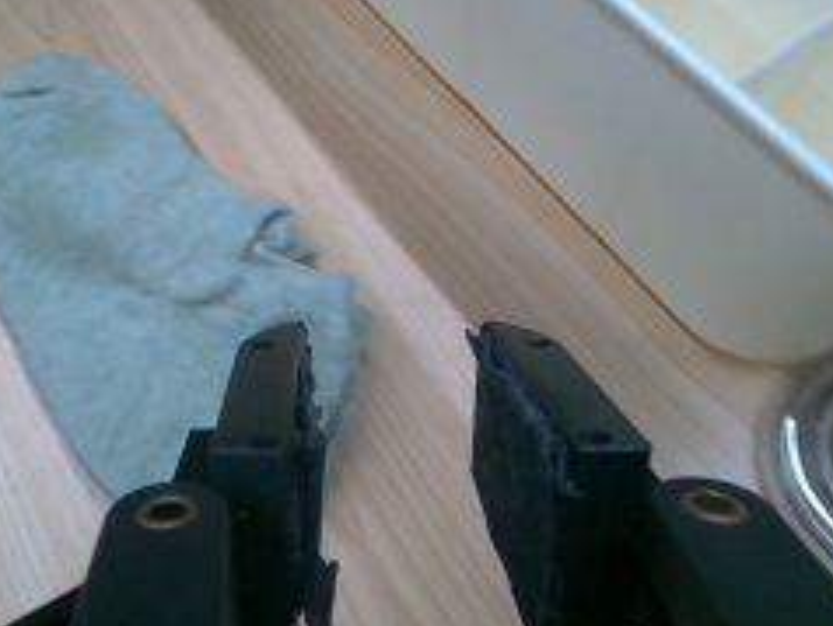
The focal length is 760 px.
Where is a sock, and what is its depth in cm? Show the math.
Pixel: (131, 281)
Endpoints: (14, 340), (286, 204)
Span in pixels = sqrt((286 - 14)**2 + (340 - 204)**2) = 304 px
Actual span ~ 8.4 cm
Distance = focal length * actual span / span in pixels = 760 * 8.4 / 304 = 21.0 cm
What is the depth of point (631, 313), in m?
0.200
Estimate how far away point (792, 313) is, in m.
0.158
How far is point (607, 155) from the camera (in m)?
0.175
